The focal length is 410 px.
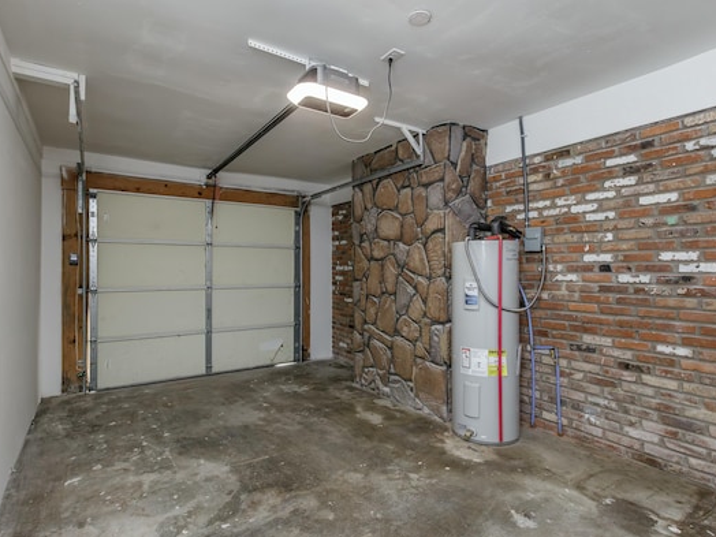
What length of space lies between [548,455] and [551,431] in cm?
44

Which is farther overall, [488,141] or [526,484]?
[488,141]

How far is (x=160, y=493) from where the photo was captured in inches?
93.3

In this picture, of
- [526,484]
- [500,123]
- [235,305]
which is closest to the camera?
[526,484]

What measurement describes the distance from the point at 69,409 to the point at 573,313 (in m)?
4.53

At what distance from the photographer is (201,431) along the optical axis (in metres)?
3.32

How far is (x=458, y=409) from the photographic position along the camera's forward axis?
125 inches

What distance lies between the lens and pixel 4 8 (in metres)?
2.00

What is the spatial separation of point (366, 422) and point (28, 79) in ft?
11.5

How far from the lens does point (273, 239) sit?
570cm

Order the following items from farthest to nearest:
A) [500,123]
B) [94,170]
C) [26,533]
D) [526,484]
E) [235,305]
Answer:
[235,305]
[94,170]
[500,123]
[526,484]
[26,533]

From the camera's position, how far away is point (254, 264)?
5.56 meters

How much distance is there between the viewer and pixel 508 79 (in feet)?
9.19

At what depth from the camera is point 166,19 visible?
6.86ft

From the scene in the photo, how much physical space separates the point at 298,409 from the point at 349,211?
298cm

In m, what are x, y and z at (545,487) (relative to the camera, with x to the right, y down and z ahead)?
(1.12, 1.31, 2.46)

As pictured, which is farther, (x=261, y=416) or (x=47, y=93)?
(x=261, y=416)

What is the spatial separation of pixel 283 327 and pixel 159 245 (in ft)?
6.39

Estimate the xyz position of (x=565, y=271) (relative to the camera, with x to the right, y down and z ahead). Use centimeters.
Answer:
(158, 2, 316)

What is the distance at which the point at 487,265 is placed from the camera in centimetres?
308

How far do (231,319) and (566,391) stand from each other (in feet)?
13.0

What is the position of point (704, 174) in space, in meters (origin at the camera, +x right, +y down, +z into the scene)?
(2.07, -0.56, 2.48)

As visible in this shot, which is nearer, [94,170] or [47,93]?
[47,93]
